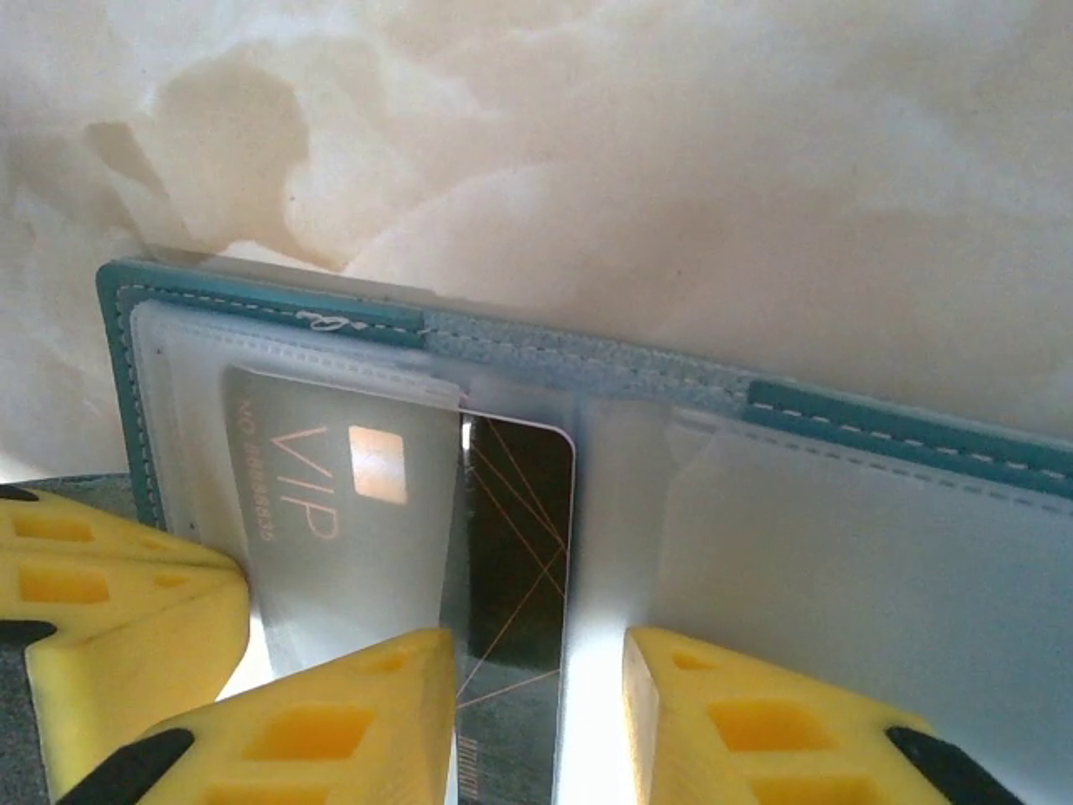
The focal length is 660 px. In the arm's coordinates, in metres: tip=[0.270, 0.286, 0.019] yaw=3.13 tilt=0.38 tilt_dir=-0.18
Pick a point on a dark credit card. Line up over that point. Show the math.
Dark credit card: pixel (520, 537)
Going straight down, the gripper lands at: (554, 634)
Gap right in the image ≈ -0.005 m
Gap up in the image ≈ 0.016 m
Image right, in the arm's axes = (cos(yaw), sin(yaw)) = (cos(3.13), sin(3.13)) = (-1.000, 0.012)
Image up, in the arm's axes = (-sin(yaw), cos(yaw)) = (-0.012, -1.000)
Move = gap right × image right + gap up × image up = -0.005 × (-1.000, 0.012) + 0.016 × (-0.012, -1.000) = (0.005, -0.016) m
Goal = tip + move = (0.270, 0.286) + (0.005, -0.016) = (0.275, 0.270) m
Length of the move = √(0.005² + (-0.016)²) = 0.017 m
Lined up to begin with (within 0.02 m)? 0.017 < 0.02, so yes
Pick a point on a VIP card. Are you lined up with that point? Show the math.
VIP card: pixel (319, 487)
Going straight down, the gripper lands at: (554, 634)
Gap right in the image ≈ -0.039 m
Gap up in the image ≈ 0.019 m
Image right, in the arm's axes = (cos(yaw), sin(yaw)) = (cos(3.13), sin(3.13)) = (-1.000, 0.012)
Image up, in the arm's axes = (-sin(yaw), cos(yaw)) = (-0.012, -1.000)
Move = gap right × image right + gap up × image up = -0.039 × (-1.000, 0.012) + 0.019 × (-0.012, -1.000) = (0.039, -0.019) m
Goal = tip + move = (0.270, 0.286) + (0.039, -0.019) = (0.309, 0.267) m
Length of the move = √(0.039² + (-0.019)²) = 0.043 m
Lined up (within 0.02 m)? 0.043 ≥ 0.02, so no
